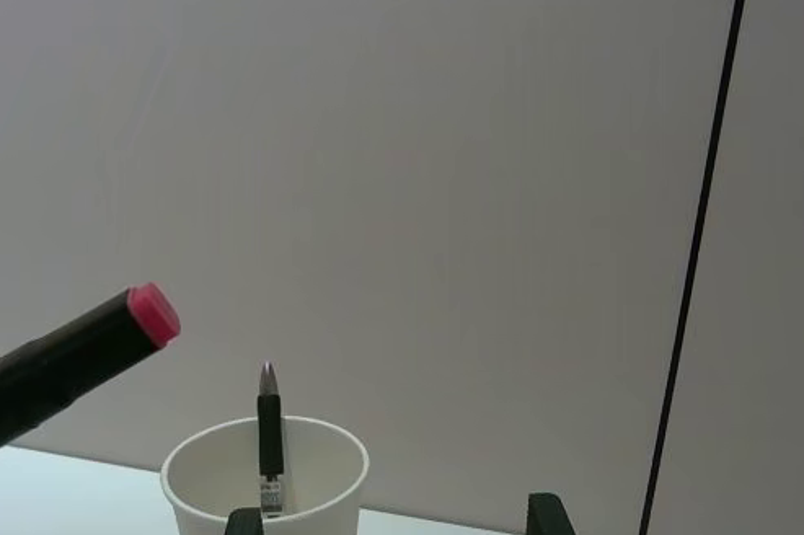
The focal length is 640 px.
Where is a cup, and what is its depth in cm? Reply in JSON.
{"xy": [209, 478], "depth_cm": 30.7}
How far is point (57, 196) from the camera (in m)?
0.427
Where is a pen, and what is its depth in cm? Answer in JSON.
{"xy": [271, 421], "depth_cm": 31.5}
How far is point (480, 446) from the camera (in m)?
0.407
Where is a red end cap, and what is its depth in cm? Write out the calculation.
Position in the image: (150, 309)
Endpoints: (133, 287), (173, 337)
Span in pixels = sqrt((173 - 133)^2 + (337 - 287)^2) = 64 px
Actual span: about 1.4 cm
Depth = focal length * actual span / span in pixels = 640 * 1.4 / 64 = 14.0 cm
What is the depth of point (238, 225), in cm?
40.0
